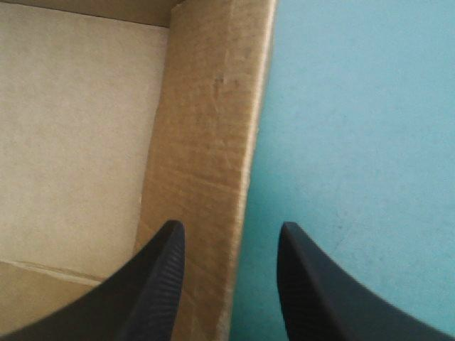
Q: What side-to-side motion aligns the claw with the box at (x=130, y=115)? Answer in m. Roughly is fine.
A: Maybe 0.07 m left.
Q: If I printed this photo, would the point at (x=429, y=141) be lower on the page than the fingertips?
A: No.
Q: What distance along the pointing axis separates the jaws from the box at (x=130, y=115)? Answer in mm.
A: Something like 129 mm.
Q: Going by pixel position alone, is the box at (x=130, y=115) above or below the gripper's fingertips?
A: The box at (x=130, y=115) appears above the gripper's fingertips in the picture.
